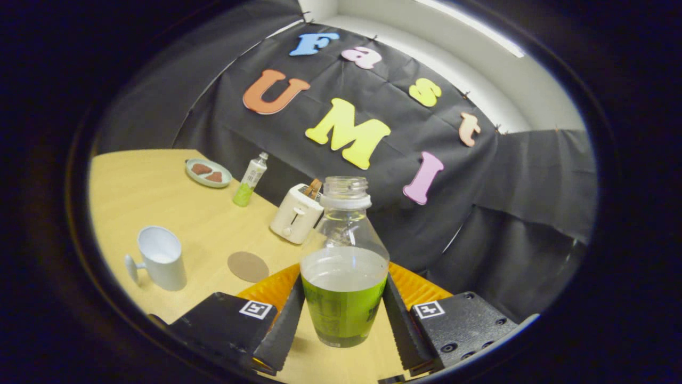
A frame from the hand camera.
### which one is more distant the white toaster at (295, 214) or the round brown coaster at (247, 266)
the white toaster

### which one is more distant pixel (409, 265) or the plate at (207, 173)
pixel (409, 265)

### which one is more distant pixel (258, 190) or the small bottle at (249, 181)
pixel (258, 190)

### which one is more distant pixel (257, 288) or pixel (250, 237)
pixel (250, 237)

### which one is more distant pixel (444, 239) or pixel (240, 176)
pixel (444, 239)

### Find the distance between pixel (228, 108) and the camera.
roughly 61.7 centimetres

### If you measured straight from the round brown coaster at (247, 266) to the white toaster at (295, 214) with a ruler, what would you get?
roughly 23.2 centimetres

